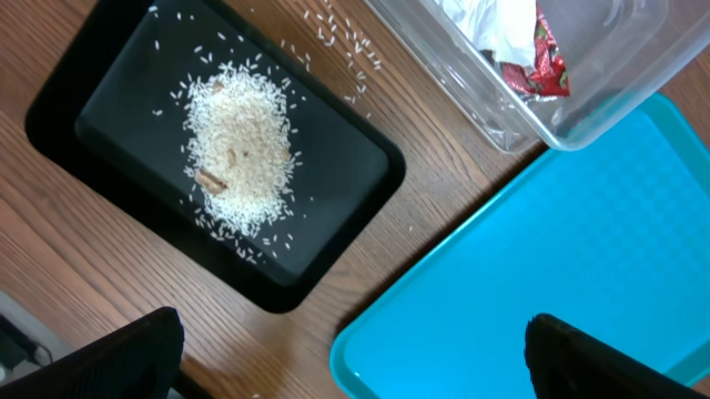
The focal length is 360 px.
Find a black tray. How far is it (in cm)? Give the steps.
Pixel: (94, 128)
Edges: (76, 38), (355, 235)
Span in the image = √((355 - 76)² + (235 - 38)²) = 342 px
Real span ≈ 29.7 cm
Distance from the camera = focal length × real span / span in the image = 360 × 29.7 / 342 = 31.3 cm
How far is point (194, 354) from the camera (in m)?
0.37
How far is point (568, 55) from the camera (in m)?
0.32
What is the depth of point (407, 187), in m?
0.34
